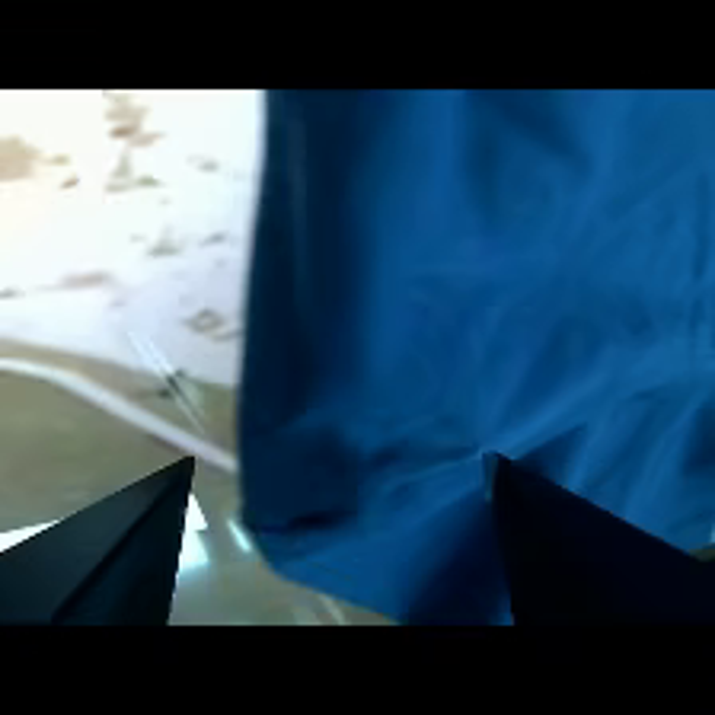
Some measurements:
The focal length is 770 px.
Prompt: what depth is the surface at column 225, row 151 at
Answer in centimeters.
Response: 18 centimeters

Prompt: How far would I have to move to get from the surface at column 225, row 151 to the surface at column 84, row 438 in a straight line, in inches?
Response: 3 inches

